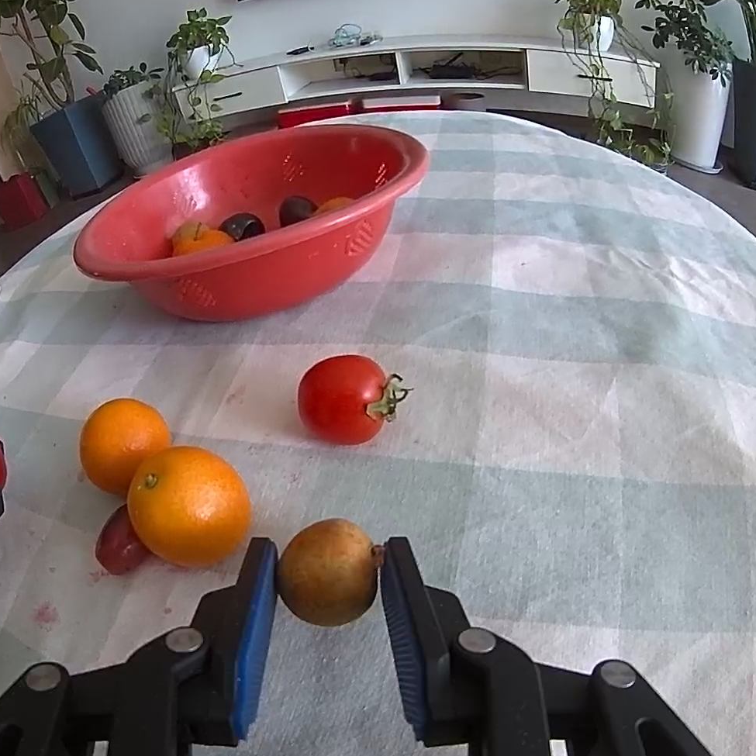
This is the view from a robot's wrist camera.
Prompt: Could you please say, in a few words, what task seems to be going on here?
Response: Picking up and sorting fruit

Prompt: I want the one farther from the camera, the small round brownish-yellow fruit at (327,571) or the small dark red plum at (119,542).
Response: The small dark red plum

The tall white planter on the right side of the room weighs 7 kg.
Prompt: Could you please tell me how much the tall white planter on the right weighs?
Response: The tall white planter on the right weighs 7 kg.

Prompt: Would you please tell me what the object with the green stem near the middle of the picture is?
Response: It is a red tomato.

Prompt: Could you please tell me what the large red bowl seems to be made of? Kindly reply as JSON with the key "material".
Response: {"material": "plastic"}

